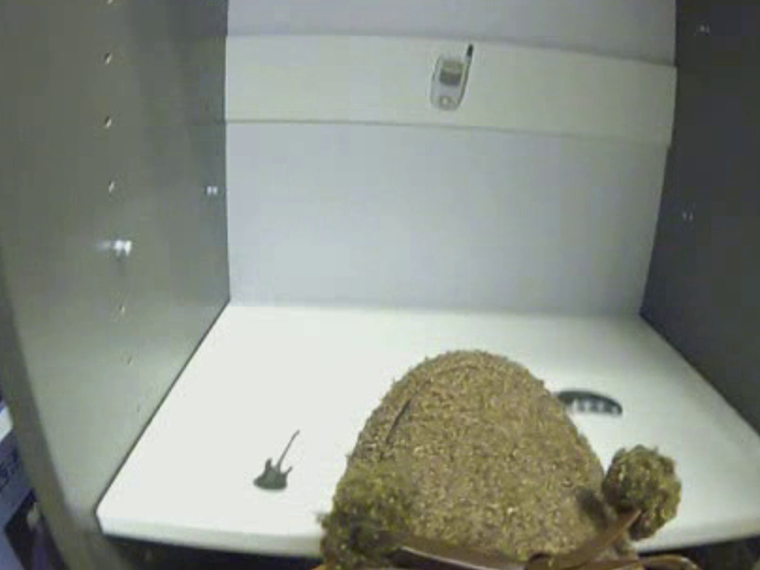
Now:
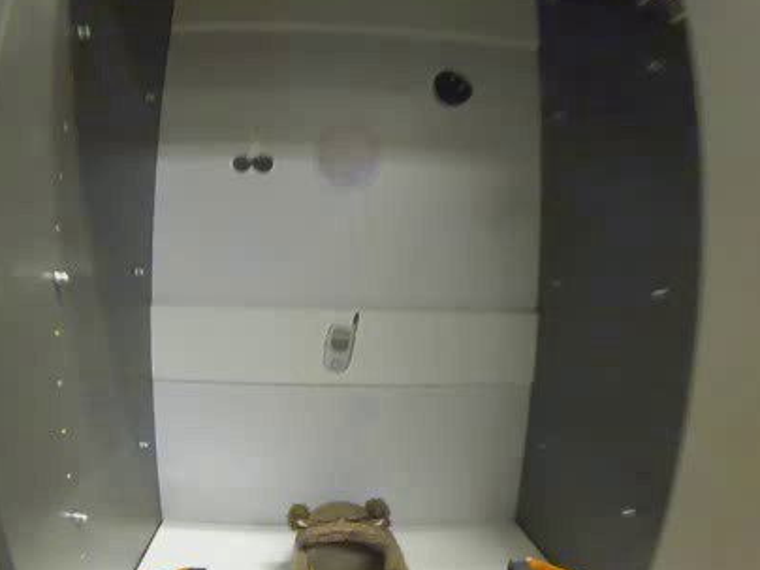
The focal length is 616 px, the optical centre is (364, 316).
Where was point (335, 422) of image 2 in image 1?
[445, 169]
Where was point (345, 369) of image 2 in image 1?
[456, 108]
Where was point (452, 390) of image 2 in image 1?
[577, 147]
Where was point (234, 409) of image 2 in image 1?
[324, 160]
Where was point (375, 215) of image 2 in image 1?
out of view
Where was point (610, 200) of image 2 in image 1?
out of view
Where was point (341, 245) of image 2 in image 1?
out of view
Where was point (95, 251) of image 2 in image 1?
out of view
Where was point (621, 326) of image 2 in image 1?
out of view
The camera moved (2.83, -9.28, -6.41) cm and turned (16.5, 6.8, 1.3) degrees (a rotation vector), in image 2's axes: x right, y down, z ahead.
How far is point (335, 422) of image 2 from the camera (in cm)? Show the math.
Match in image 1: (445, 169)
Lens distortion: too large to triangulate
Depth ≈ 52.8 cm
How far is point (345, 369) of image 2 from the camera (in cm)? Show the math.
Match in image 1: (456, 108)
Lens distortion: too large to triangulate
Depth ≈ 52.4 cm
